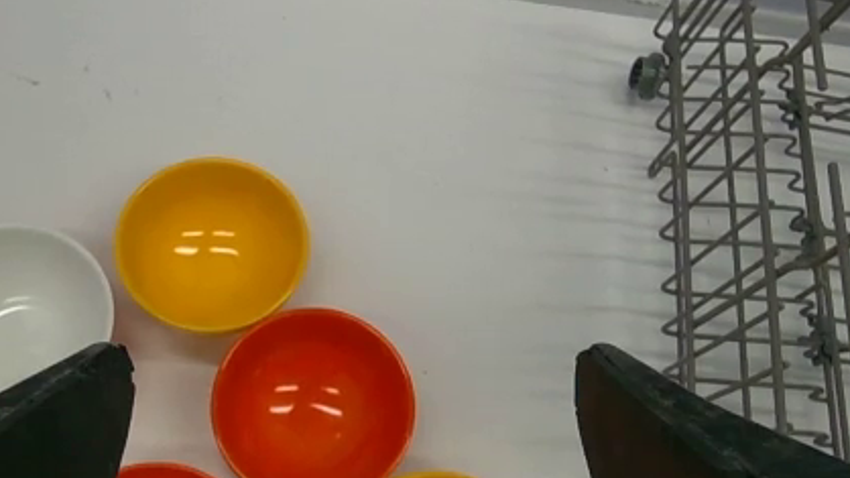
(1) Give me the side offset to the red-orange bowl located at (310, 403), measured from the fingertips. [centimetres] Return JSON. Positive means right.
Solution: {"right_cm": -3.7}
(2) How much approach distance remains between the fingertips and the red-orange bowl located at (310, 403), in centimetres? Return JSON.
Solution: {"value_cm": 14.9}
